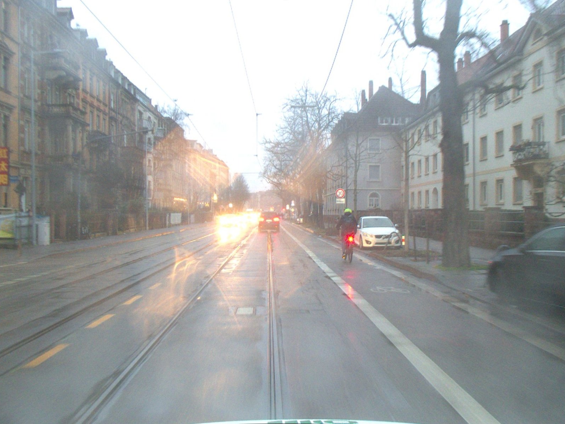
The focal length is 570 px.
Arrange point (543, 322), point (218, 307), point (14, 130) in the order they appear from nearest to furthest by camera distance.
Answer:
point (543, 322), point (218, 307), point (14, 130)

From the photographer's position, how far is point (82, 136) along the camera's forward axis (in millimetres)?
46666

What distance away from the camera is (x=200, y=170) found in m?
68.4

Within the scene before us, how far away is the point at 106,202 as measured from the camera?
5815cm

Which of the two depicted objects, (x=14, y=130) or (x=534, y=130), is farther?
(x=14, y=130)

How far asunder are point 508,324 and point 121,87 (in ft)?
209

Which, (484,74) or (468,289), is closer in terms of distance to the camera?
(468,289)

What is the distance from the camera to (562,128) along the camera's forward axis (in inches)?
1167

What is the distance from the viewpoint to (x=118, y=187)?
56.5 metres

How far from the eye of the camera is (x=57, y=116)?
1705 inches

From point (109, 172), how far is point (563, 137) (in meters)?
40.8

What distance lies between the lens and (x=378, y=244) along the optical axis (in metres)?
24.6

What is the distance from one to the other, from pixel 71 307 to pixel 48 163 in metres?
36.4

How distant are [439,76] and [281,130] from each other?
45118 millimetres

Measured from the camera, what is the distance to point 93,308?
997cm

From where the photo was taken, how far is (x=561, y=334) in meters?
7.64

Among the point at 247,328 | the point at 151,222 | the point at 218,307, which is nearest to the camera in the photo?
the point at 247,328

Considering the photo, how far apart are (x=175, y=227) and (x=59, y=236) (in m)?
36.8

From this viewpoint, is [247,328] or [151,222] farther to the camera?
[151,222]

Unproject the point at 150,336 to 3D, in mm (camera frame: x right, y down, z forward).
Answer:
(-1749, 1574, 7587)

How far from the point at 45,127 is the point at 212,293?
36.1 m

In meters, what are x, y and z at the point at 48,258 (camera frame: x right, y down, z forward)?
(-8.97, 1.70, 21.85)

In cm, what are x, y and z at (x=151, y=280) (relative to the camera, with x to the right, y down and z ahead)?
(-330, 164, 1438)
